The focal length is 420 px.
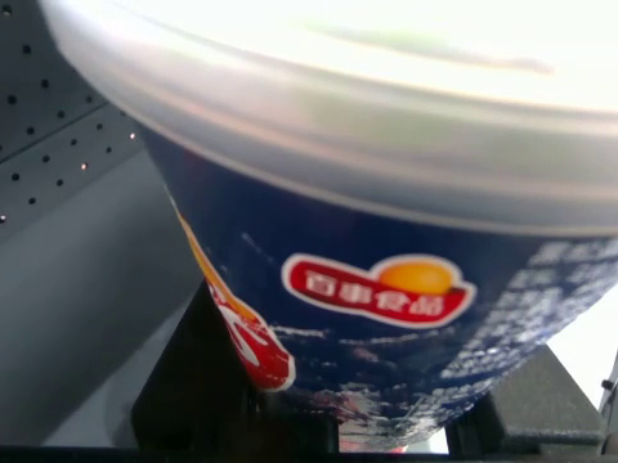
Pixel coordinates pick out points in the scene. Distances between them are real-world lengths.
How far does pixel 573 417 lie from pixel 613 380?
0.448m

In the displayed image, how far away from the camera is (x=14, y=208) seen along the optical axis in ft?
0.922

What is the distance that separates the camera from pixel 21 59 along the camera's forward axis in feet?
0.860

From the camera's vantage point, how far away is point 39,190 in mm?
291

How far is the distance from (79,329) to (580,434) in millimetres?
258

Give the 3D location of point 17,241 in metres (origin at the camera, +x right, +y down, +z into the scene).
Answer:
(-0.200, 0.007, 0.283)

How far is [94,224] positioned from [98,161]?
0.054 meters

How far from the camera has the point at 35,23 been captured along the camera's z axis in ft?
0.865

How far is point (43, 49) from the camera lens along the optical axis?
0.270 metres

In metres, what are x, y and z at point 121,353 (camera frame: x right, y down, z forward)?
(-0.109, 0.071, 0.241)

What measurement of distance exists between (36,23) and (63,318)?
186mm

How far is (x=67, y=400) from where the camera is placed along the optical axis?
220mm

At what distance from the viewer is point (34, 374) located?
0.227 metres

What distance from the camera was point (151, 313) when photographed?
26.1 centimetres

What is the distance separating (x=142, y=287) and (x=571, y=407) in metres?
0.255

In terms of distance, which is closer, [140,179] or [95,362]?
[95,362]

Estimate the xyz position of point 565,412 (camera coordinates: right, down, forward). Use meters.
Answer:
(0.042, 0.030, 0.067)

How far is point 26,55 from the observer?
0.264 m

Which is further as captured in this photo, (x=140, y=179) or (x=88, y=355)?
(x=140, y=179)

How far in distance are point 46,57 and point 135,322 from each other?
18.4 centimetres
